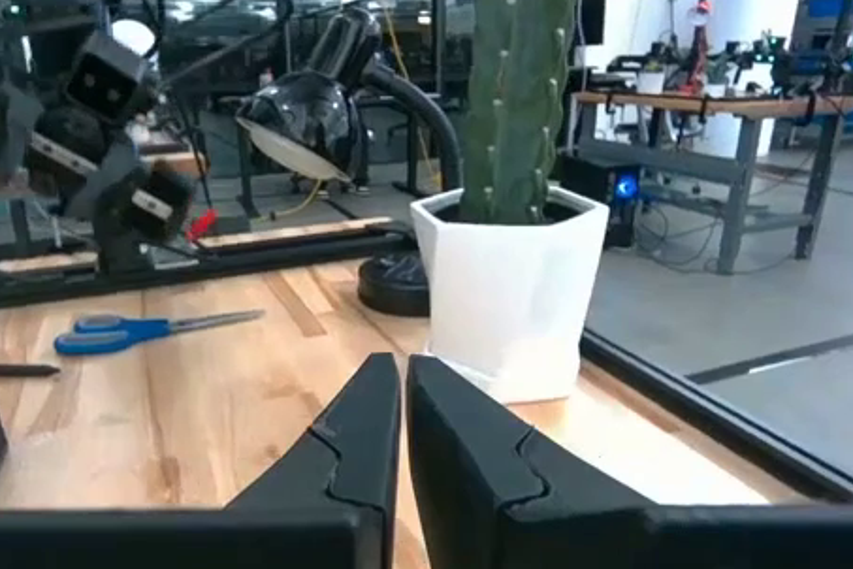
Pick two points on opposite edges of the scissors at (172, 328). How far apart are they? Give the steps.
Physical size ≈ 16.7 cm
Endpoints: (56, 338), (238, 323)
Size in the image = sqrt((238 - 56)^2 + (338 - 323)^2) = 183 px
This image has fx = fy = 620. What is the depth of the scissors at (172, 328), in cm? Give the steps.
Distance from the camera = focal length * physical size / size in the image = 620 * 16.7 / 183 = 56.6 cm
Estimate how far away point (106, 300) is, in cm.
67.7
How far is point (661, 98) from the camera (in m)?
2.907
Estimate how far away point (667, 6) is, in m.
3.953
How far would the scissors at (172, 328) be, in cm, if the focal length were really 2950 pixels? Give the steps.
Distance from the camera = focal length * physical size / size in the image = 2950 * 16.7 / 183 = 269.2 cm
